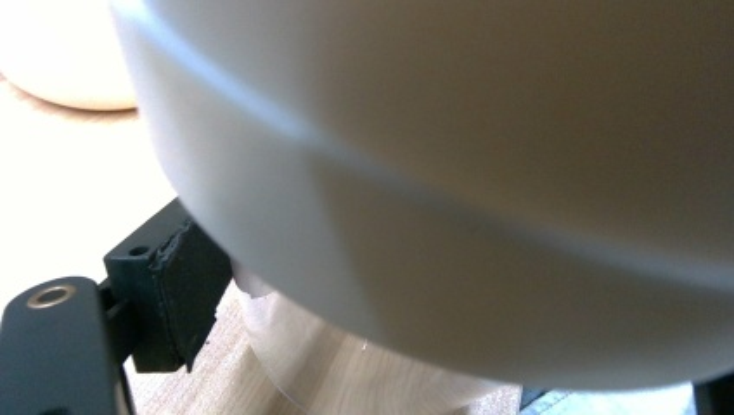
The depth of pixel (x=224, y=363) is 104 mm.
The depth of pixel (x=4, y=229) is 115 mm.
When pixel (x=184, y=381) and pixel (x=73, y=76) are compared by distance to the camera, the closer is pixel (x=184, y=381).
Seen from the camera, pixel (x=40, y=177) lies at a depth of 129 mm.
The distance of pixel (x=184, y=381) from pixel (x=73, y=76) is about 117 mm.
Straight-line distance, pixel (x=224, y=363) to pixel (x=4, y=229): 82 mm.
Looking through the camera, pixel (x=127, y=128) is about 149 mm away.
Pixel (x=30, y=125) sits 142 mm from the camera.
